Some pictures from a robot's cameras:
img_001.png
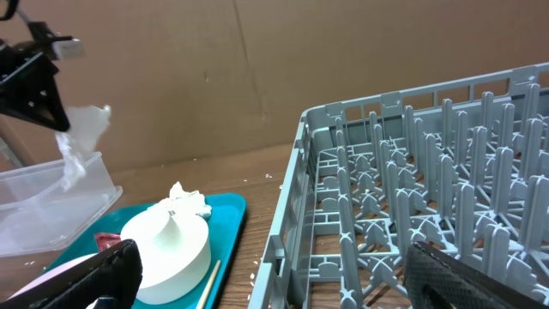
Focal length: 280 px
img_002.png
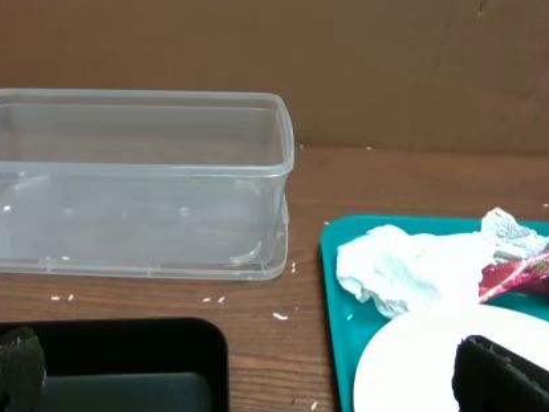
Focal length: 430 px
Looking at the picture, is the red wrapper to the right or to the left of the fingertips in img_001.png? left
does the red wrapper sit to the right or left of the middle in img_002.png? right
